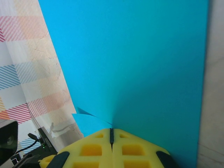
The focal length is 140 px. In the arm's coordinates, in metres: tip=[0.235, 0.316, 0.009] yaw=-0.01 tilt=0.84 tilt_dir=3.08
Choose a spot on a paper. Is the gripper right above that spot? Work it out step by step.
Paper: at (133, 63)
Where the gripper would land: (115, 134)
Offset right in the picture ≈ 0.012 m
Offset up in the picture ≈ 0.053 m
Picture right, in the arm's axes = (cos(yaw), sin(yaw)) = (cos(-0.01), sin(-0.01)) = (1.000, -0.010)
Picture up, in the arm's axes = (-sin(yaw), cos(yaw)) = (0.010, 1.000)
Move = offset right * picture right + offset up * picture up = 0.012 * (1.000, -0.010) + 0.053 * (0.010, 1.000) = (0.013, 0.053) m
New position = tip + move = (0.235, 0.316) + (0.013, 0.053) = (0.248, 0.369) m
Length of the move = sqrt(0.013^2 + 0.053^2) = 0.055 m
Lined up (within 0.02 m)? 0.055 >= 0.02, so no
